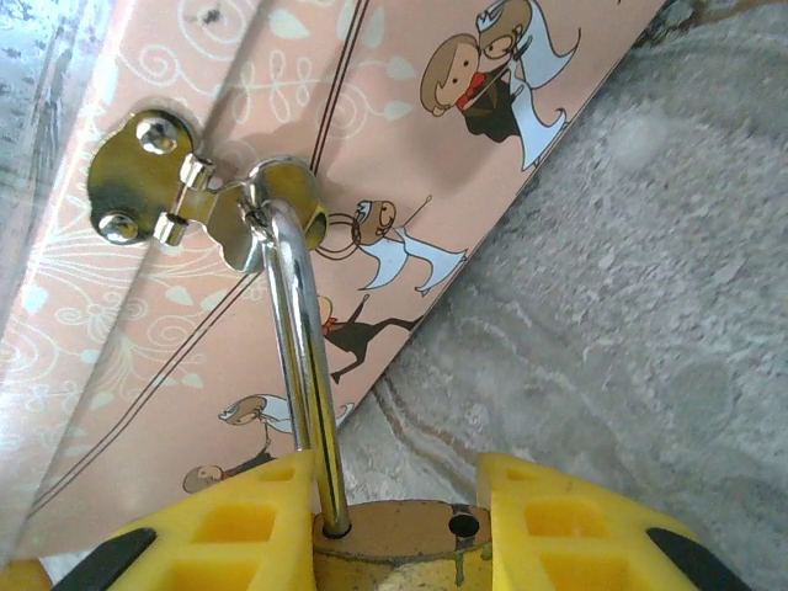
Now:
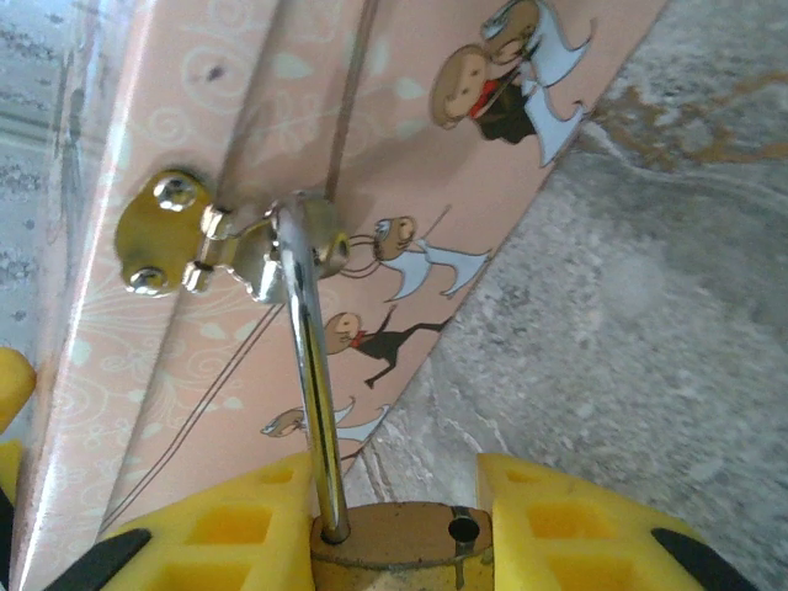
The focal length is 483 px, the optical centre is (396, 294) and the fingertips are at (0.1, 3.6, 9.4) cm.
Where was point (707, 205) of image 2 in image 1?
[695, 60]
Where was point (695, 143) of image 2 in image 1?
[678, 16]
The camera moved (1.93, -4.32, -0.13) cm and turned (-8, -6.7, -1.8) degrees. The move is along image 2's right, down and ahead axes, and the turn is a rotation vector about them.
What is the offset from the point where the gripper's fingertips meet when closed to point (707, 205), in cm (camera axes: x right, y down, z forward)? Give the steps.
Match in image 1: (695, 60)
Lens distortion: small
Corrected for the turn = (695, 60) rotated by (8, 6.7, 1.8) degrees = (822, -45)
Disparity in y = -45 - 205 = -250 px
Pixels from centre = -45 - 294 = -339 px
Depth = (focal length × move down - pixels from centre × move ahead) / disparity = (483 × (-4.32) - (-339) × (-0.13)) / (-250) = (-2086.56 - 44.07) / (-250) = -2130.63 / (-250) = 8.5 cm
Right of the camera = (x - centre x) × depth / focal length = (707 - 396) × 8.5 / 483 = 5.5 cm
Down from the camera = (y - centre y) × depth / focal length = (205 - 294) × 8.5 / 483 = -1.6 cm
From the fingertips = (right, down, depth) - fingertips = (5.5, -1.6, 8.5) - (0.1, 3.6, 9.4) = (5.4, -5.2, -0.9) cm
Between the fingers? no
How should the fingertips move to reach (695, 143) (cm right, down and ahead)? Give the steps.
Match in image 1: (678, 16)
Lens distortion: small
Corrected for the turn = (678, 16) rotated by (8, 6.7, 1.8) degrees = (807, -101)
Disparity in y = -101 - 143 = -244 px
Pixels from centre = -101 - 294 = -395 px
Depth = (focal length × move down - pixels from centre × move ahead) / disparity = (483 × (-4.32) - (-395) × (-0.13)) / (-244) = (-2086.56 - 51.35) / (-244) = -2137.91 / (-244) = 8.8 cm
Right of the camera = (x - centre x) × depth / focal length = (695 - 396) × 8.8 / 483 = 5.4 cm
Down from the camera = (y - centre y) × depth / focal length = (143 - 294) × 8.8 / 483 = -2.8 cm
From the fingertips = (right, down, depth) - fingertips = (5.4, -2.8, 8.8) - (0.1, 3.6, 9.4) = (5.3, -6.4, -0.6) cm
Between the fingers? no
